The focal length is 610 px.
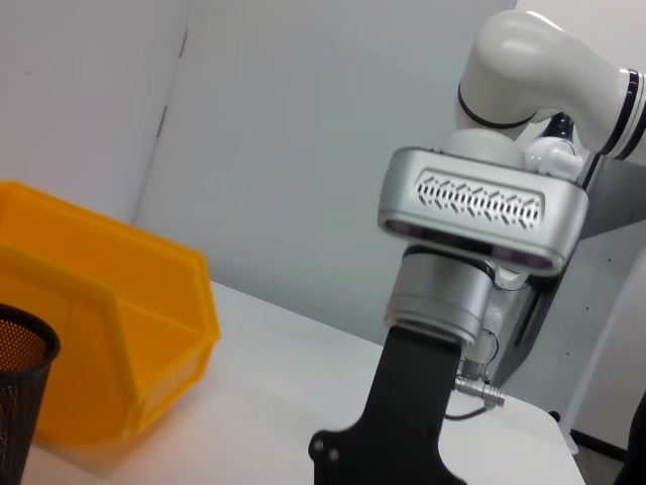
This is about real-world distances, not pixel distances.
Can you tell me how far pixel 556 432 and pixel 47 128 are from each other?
64.5 centimetres

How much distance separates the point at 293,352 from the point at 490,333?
4.264 feet

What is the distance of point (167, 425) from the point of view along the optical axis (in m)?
0.471

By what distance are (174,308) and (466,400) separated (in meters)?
0.392

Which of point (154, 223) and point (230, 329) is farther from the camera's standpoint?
point (154, 223)

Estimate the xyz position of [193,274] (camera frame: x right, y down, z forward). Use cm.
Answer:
(-9.9, 2.3, 49.6)

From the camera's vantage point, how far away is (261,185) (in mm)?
864

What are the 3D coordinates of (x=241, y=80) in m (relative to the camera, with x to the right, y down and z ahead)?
(-0.101, -0.226, 0.844)

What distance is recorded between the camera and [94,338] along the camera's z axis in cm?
38.0

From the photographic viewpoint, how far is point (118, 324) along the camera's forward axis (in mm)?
373

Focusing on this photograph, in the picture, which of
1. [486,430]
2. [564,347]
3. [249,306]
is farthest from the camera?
[564,347]

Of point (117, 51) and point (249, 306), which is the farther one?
point (249, 306)

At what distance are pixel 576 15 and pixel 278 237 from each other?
2119mm

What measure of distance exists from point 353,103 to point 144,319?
1.486 ft

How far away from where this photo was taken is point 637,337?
2.756 m

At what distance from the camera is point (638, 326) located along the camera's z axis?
2.748 meters

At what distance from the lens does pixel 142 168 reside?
0.855 metres

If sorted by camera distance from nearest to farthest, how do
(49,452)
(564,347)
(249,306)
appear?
(49,452) → (249,306) → (564,347)

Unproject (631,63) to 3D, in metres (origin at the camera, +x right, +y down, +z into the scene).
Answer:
(1.245, -0.721, 2.450)

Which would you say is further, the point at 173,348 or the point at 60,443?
the point at 173,348

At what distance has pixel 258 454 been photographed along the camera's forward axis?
47.5 cm

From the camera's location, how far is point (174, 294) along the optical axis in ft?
1.643

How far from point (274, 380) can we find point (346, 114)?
0.392 metres
